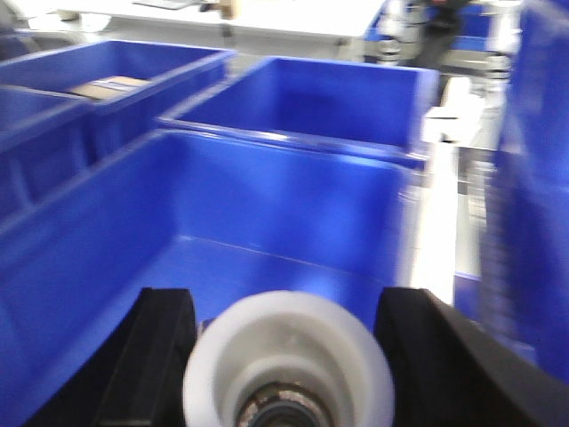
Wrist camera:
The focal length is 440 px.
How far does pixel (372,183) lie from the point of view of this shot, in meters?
0.492 m
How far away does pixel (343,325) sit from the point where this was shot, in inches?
4.0 in
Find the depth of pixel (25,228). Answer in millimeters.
353 mm
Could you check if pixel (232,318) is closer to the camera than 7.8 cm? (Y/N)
N
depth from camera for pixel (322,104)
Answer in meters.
0.887 m
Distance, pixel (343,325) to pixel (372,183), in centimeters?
40.3 cm
